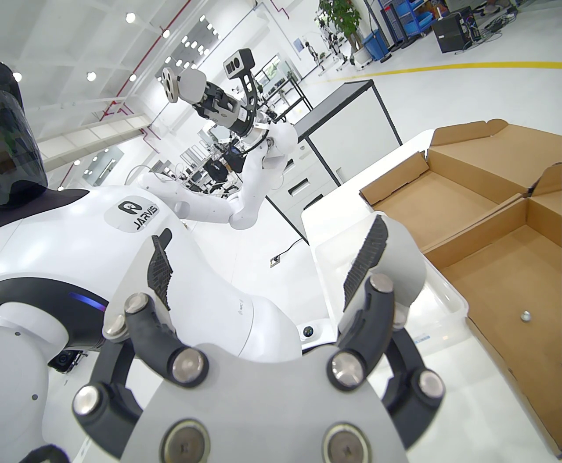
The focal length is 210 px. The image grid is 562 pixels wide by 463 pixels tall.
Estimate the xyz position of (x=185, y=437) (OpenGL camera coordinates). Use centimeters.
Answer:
(-1.9, -4.7, -4.5)

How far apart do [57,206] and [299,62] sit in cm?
594.5

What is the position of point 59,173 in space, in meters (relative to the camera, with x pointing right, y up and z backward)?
(-4.867, 1.232, -4.676)

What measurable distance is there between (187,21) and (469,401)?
6.736 metres

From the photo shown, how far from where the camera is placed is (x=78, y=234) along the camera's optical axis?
28.9 centimetres

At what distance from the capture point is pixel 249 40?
4718mm

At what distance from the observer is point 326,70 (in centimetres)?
451.1

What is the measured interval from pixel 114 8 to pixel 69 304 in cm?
551.8

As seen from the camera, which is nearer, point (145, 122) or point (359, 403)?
point (359, 403)

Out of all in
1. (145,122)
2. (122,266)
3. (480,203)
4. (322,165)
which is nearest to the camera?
(122,266)

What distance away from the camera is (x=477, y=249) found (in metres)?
0.392

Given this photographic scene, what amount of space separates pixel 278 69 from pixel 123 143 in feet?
14.639

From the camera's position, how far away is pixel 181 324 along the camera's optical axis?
1.162 ft

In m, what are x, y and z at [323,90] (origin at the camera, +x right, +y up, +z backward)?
(1.079, 2.709, -4.088)

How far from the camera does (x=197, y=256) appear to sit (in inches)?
17.51

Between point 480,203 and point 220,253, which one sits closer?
point 480,203

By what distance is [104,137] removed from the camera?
16.003ft

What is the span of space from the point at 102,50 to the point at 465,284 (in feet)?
20.409

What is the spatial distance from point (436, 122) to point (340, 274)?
226.9cm

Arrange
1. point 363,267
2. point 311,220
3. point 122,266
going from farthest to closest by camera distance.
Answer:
point 311,220, point 122,266, point 363,267

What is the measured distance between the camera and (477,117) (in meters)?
1.580

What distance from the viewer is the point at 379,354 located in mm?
60
